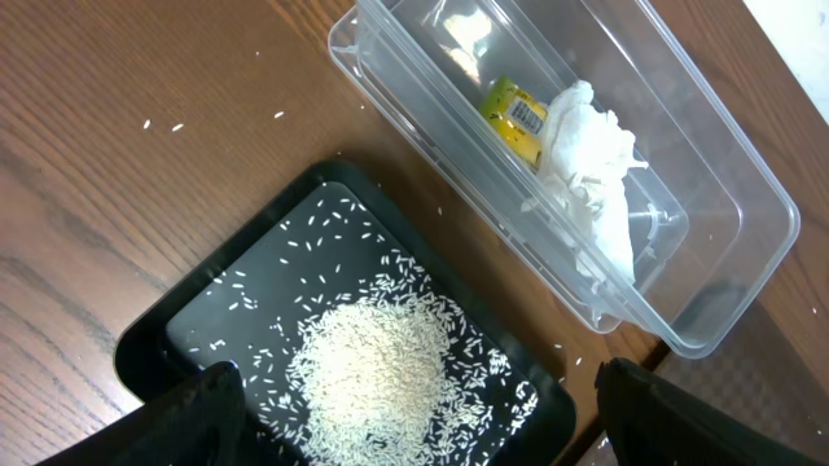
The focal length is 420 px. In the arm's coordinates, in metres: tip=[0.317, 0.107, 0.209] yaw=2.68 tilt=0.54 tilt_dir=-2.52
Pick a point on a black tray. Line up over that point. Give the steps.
Black tray: pixel (176, 328)
Where the gripper would land: (333, 284)
Gap right in the image ≈ -0.102 m
Gap up in the image ≈ -0.028 m
Image right, in the arm's axes = (cos(yaw), sin(yaw)) = (cos(2.68), sin(2.68)) = (-0.895, 0.445)
Image up, in the arm's axes = (-sin(yaw), cos(yaw)) = (-0.445, -0.895)
Move = gap right × image right + gap up × image up = -0.102 × (-0.895, 0.445) + (-0.028) × (-0.445, -0.895) = (0.104, -0.020) m
Goal = tip + move = (0.317, 0.107) + (0.104, -0.020) = (0.421, 0.087) m
Distance to move = √(0.104² + (-0.020)²) = 0.106 m
Lined up already (within 0.02 m)? 0.106 ≥ 0.02, so no
